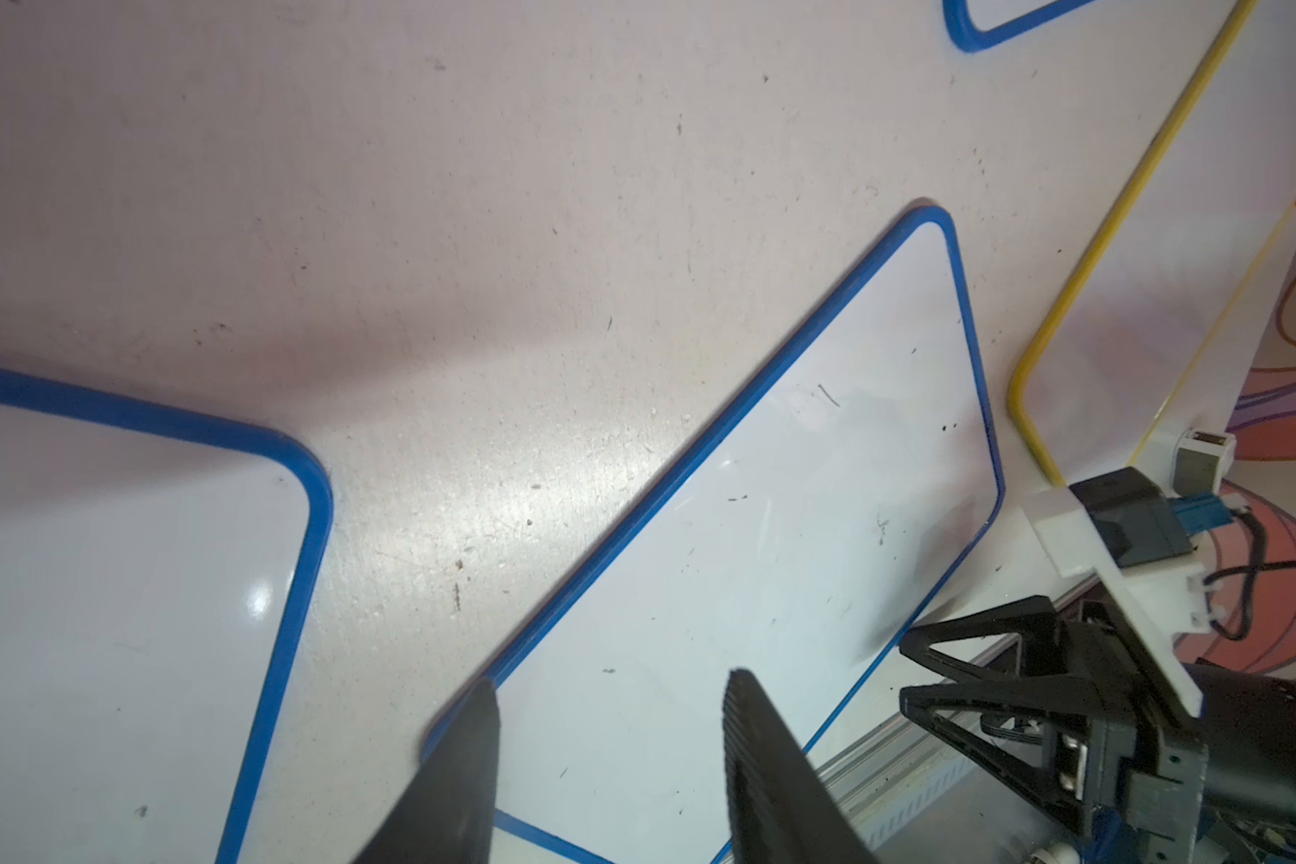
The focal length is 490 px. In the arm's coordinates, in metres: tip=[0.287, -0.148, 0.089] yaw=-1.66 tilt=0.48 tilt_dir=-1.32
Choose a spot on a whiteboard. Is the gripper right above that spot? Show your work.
Whiteboard: at (794, 539)
Spot straight below the gripper: (490, 527)
Gap right in the image ≈ 0.143 m
Gap up in the image ≈ -0.039 m
Image right, in the arm's axes = (cos(yaw), sin(yaw)) = (cos(-1.66), sin(-1.66)) = (-0.089, -0.996)
Image up, in the arm's axes = (-sin(yaw), cos(yaw)) = (0.996, -0.089)
Move = gap right * image right + gap up * image up = 0.143 * (-0.089, -0.996) + (-0.039) * (0.996, -0.089) = (-0.052, -0.139) m
Goal = tip + move = (0.287, -0.148) + (-0.052, -0.139) = (0.235, -0.287) m
Length of the move = sqrt((-0.052)^2 + (-0.139)^2) = 0.148 m
Lined up (within 0.02 m)? 0.148 >= 0.02, so no
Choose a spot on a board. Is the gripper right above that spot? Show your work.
Board: at (1137, 346)
Spot straight below the gripper: (490, 527)
Gap right in the image ≈ 0.443 m
Gap up in the image ≈ 0.025 m
Image right, in the arm's axes = (cos(yaw), sin(yaw)) = (cos(-1.66), sin(-1.66)) = (-0.089, -0.996)
Image up, in the arm's axes = (-sin(yaw), cos(yaw)) = (0.996, -0.089)
Move = gap right * image right + gap up * image up = 0.443 * (-0.089, -0.996) + 0.025 * (0.996, -0.089) = (-0.015, -0.443) m
Goal = tip + move = (0.287, -0.148) + (-0.015, -0.443) = (0.272, -0.591) m
Length of the move = sqrt((-0.015)^2 + (-0.443)^2) = 0.443 m
Lined up (within 0.02 m)? 0.443 >= 0.02, so no
